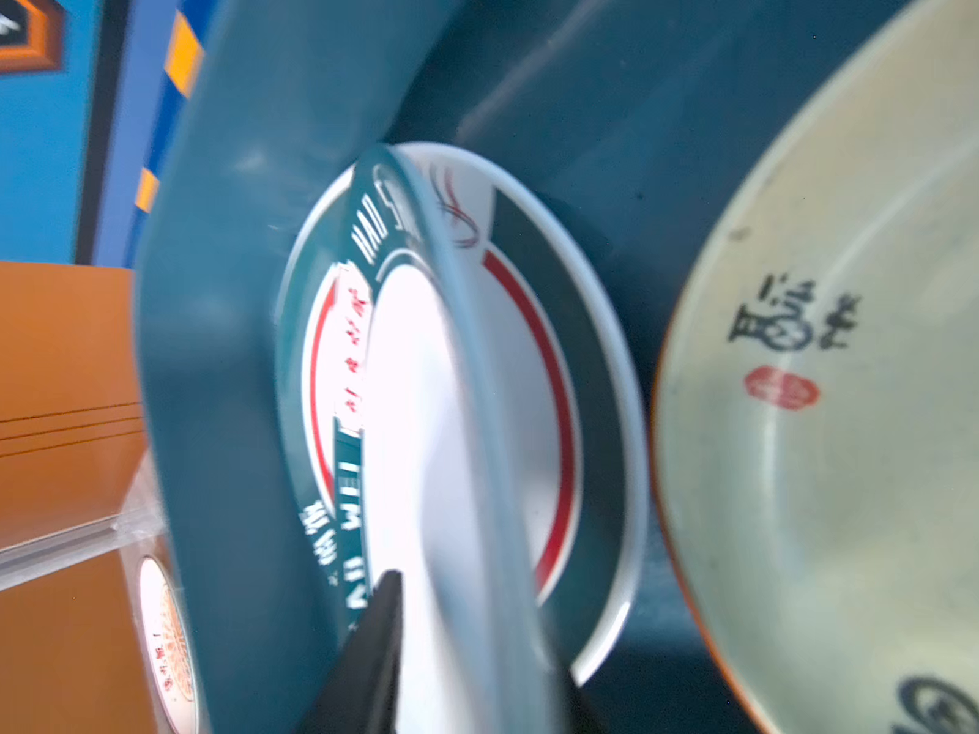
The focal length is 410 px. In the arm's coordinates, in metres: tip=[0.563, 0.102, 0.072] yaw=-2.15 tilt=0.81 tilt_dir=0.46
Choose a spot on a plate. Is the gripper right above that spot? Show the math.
Plate: at (853, 406)
Spot straight below the gripper: (527, 530)
Error right in the image ≈ 0.067 m
Error up in the image ≈ 0.042 m
Image right, in the arm's axes = (cos(yaw), sin(yaw)) = (cos(-2.15), sin(-2.15)) = (-0.547, -0.837)
Image up, in the arm's axes = (-sin(yaw), cos(yaw)) = (0.837, -0.547)
Move = error right × image right + error up × image up = 0.067 × (-0.547, -0.837) + 0.042 × (0.837, -0.547) = (-0.001, -0.079) m
Target = tip + move = (0.563, 0.102) + (-0.001, -0.079) = (0.562, 0.023) m
Distance to move = √((-0.001)² + (-0.079)²) = 0.079 m
Lined up (within 0.02 m)? 0.079 ≥ 0.02, so no
